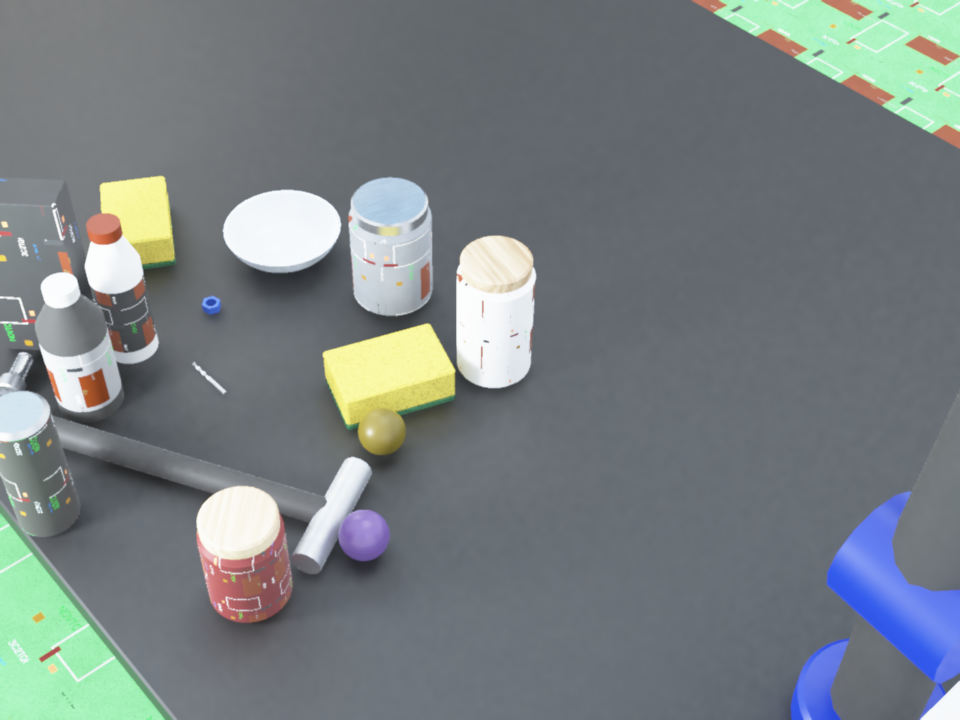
distance from camera to the bottle at pixel [120, 290]? Tell me briefly.
Looks like 1.24 metres.
I'd like to know the distance between the ball at pixel [363, 535] and the bottle at pixel [120, 290]. Tell me briefly.
About 0.33 metres apart.
What's the camera depth reading for the ball at pixel [363, 535]? Tell me briefly.
Approximately 1.13 metres.
How far does pixel [189, 210] lie from the point of view of this shot? Tell me briefly.
Somewhere near 1.47 metres.
Range to the can at pixel [35, 466]? Tell me briefly.
It's about 1.10 metres away.
